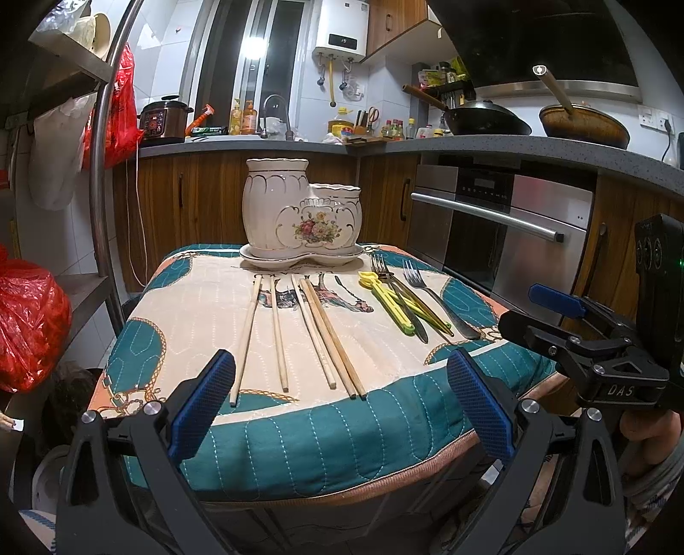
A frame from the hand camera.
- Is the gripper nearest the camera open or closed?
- Open
- Determine whether the quilted cloth @ (325, 431) is positioned farther from the camera than the ceramic holder @ (302, 216).
- No.
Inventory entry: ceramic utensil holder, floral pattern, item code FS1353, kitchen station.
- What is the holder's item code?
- FS1353
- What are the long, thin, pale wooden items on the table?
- Chopsticks
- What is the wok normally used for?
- It is used for frying or cooking food.
- Looking at this photo, would you say the spot at pixel (190, 295) is nearer to the camera than the spot at pixel (151, 123)?
- Yes.
- Which has more distance from the camera: the spot at pixel (421, 127) or the spot at pixel (322, 317)?
- That's the spot at pixel (421, 127).
